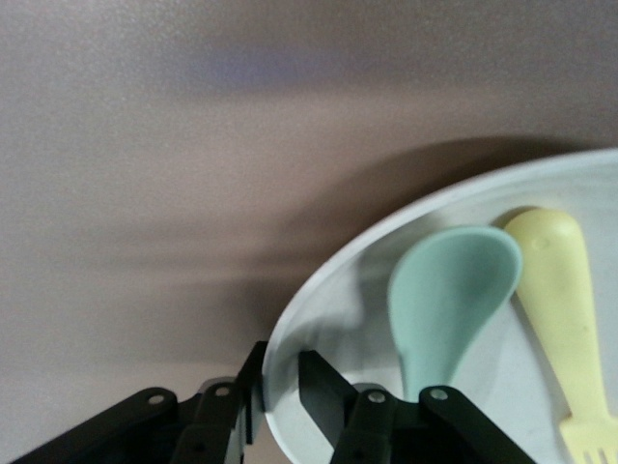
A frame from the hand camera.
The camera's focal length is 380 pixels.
[INFO] distance camera to the spot at pixel (560,257): 11.0 cm
[INFO] depth to the spot at pixel (389,361): 14.7 cm
[INFO] est. distance the spot at pixel (126,319) to the spot at pixel (5,309): 4.9 cm
[INFO] estimated 3D distance, the spot at pixel (279,275) to the spot at pixel (389,361): 5.6 cm
[INFO] distance from the spot at pixel (174,295) to the spot at pixel (560,257): 13.1 cm
[INFO] the spot at pixel (5,309) depth value: 15.0 cm
